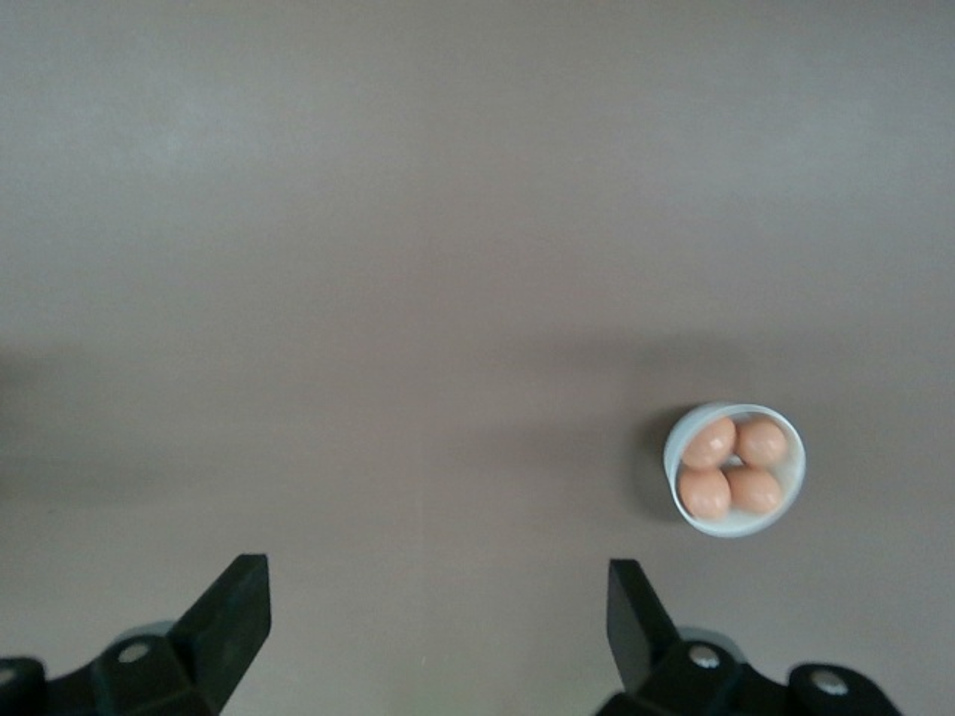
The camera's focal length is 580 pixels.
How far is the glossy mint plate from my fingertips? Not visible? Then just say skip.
skip
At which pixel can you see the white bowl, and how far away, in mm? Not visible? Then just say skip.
[736, 467], 513 mm
